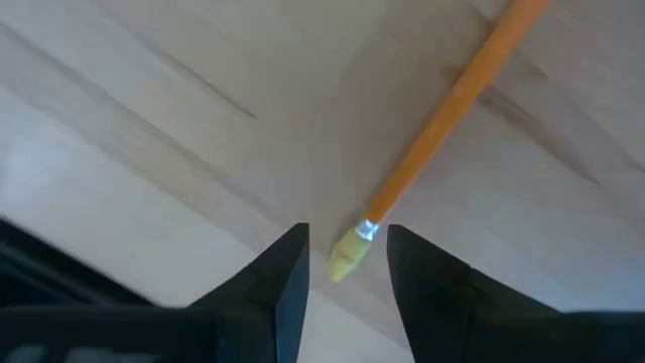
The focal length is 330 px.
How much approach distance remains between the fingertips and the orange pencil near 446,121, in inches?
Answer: That'd be 0.3 inches.
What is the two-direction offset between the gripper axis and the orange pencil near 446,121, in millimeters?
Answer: Move the gripper 28 millimeters right and 37 millimeters up.
